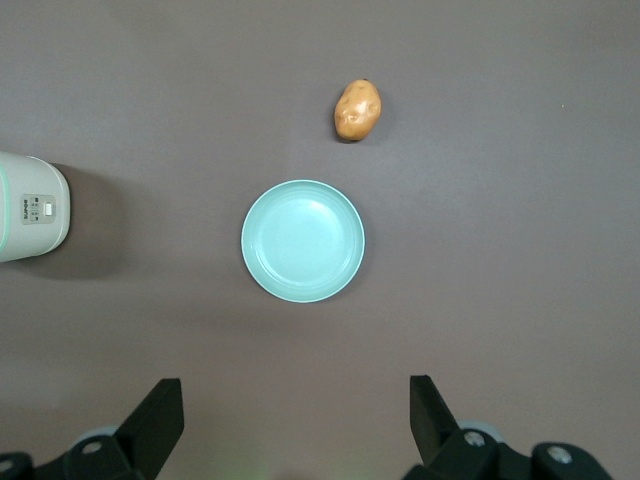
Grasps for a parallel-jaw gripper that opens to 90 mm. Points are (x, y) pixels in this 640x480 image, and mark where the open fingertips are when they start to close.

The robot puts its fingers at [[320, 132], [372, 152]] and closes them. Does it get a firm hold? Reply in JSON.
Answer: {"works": false, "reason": "slips"}

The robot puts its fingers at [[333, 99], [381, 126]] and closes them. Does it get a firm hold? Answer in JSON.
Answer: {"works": true}

